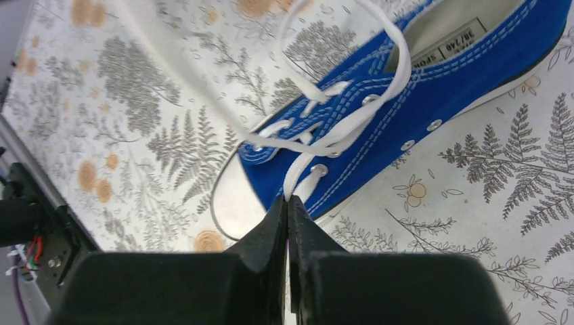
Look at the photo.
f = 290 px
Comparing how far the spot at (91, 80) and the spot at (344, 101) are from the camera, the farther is the spot at (91, 80).
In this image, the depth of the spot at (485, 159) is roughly 0.18 meters.
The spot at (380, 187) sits 0.21 meters from the camera.
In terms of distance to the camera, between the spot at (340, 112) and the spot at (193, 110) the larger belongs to the spot at (193, 110).
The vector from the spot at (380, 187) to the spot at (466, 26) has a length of 0.11 meters.
